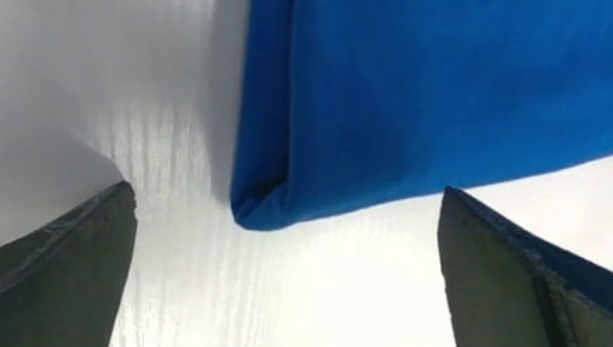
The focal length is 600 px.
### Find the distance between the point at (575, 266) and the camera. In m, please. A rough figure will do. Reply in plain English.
The depth of the point at (575, 266) is 0.10 meters.

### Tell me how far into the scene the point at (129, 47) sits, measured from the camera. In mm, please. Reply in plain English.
Relative to the camera, the point at (129, 47) sits at a depth of 135 millimeters.

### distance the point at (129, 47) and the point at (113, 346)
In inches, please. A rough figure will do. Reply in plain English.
The direct distance between the point at (129, 47) and the point at (113, 346) works out to 3 inches.

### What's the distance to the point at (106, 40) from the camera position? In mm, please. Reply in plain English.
In camera coordinates, the point at (106, 40) has a depth of 132 millimeters.

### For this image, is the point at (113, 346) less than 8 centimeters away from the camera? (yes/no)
no

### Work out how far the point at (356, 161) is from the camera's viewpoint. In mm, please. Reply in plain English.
Looking through the camera, the point at (356, 161) is about 176 millimeters away.

